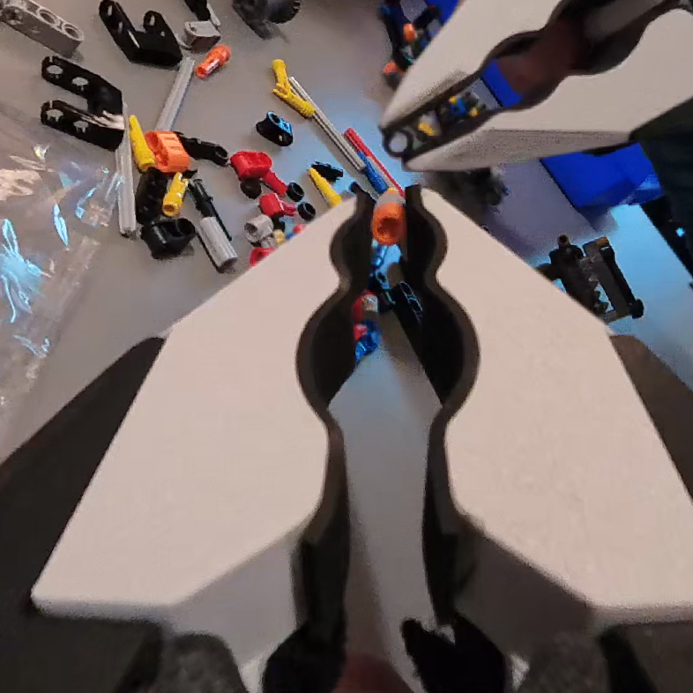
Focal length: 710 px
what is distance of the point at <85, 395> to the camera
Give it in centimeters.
8.8
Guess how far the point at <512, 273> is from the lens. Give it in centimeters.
10.5
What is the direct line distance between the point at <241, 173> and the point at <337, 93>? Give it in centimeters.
13.3
